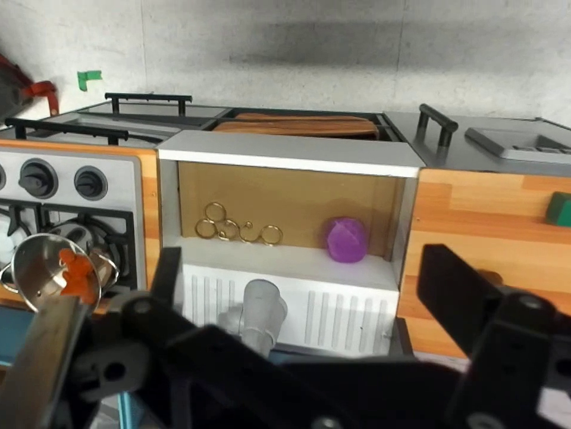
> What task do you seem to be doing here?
Possibly handling objects in a toy kitchen
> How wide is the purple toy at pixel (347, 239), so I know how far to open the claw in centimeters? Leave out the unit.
6
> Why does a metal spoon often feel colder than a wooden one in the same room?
Metal conducts heat away from your skin faster than wood does.
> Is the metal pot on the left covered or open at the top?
The pot is open at the top, with no lid on it.
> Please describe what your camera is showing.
Past your dark gripper is a toy-like kitchen with a stove and a metal pot holding something orange, a grey tap, a white-framed shelf with a purple object, and wooden panels against a grey wall.
